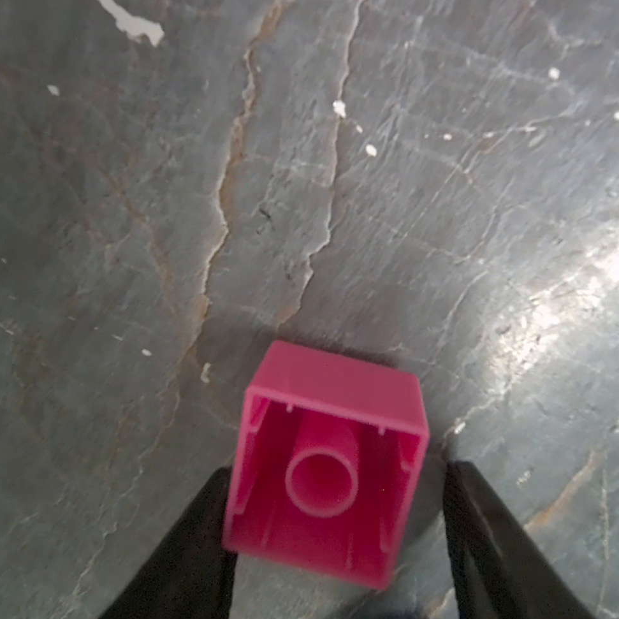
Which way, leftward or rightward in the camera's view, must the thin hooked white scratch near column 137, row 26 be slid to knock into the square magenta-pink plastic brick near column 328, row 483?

rightward

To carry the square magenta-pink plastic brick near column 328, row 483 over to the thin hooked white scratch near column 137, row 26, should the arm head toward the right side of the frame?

no

